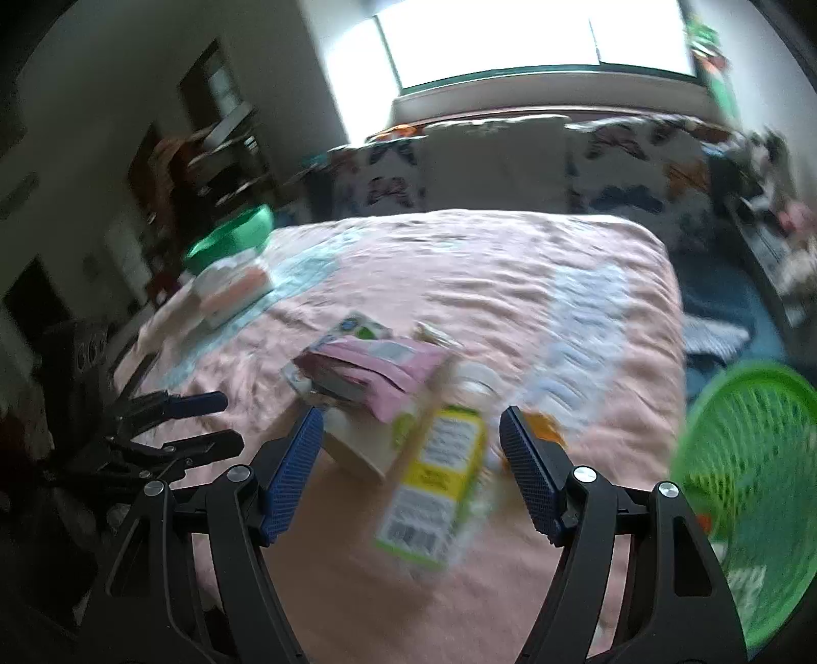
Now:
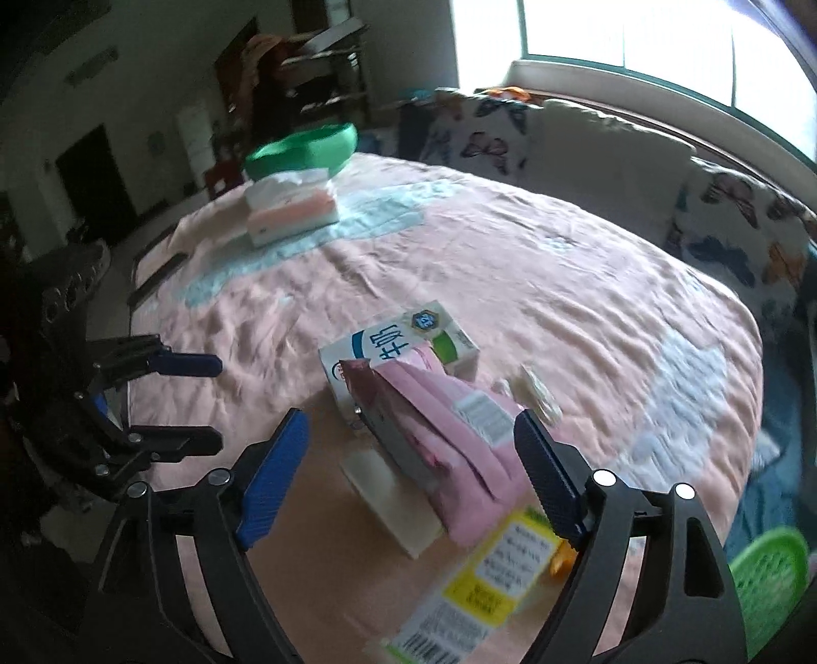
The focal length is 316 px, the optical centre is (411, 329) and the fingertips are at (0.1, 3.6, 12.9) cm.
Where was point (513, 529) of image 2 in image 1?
[438, 421]
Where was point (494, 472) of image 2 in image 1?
[401, 377]
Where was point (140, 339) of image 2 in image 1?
[150, 397]
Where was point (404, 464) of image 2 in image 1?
[344, 394]
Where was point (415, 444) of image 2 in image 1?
[346, 378]
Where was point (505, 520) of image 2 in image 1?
[427, 413]
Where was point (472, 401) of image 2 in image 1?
[379, 346]
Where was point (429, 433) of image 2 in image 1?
[354, 369]
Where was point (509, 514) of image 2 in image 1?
[429, 408]
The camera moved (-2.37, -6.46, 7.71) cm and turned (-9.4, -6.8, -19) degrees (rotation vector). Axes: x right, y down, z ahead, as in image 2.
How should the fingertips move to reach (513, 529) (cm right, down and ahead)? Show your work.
In image 1: (438, 421)
Lens distortion: too large to triangulate
Estimated depth ≈ 12.7 cm
Right of the camera ≈ 5.1 cm
Down from the camera ≈ 9.9 cm
Offset = (right, down, depth) - fingertips = (5.1, 9.9, 12.7) - (0.1, 3.6, 12.9) = (5.0, 6.3, -0.2) cm
Between the fingers? no
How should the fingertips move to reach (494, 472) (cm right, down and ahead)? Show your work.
In image 1: (401, 377)
Lens distortion: too large to triangulate
Estimated depth ≈ 12.2 cm
Right of the camera ≈ 3.6 cm
Down from the camera ≈ 6.2 cm
Offset = (right, down, depth) - fingertips = (3.6, 6.2, 12.2) - (0.1, 3.6, 12.9) = (3.5, 2.6, -0.7) cm
Between the fingers? no
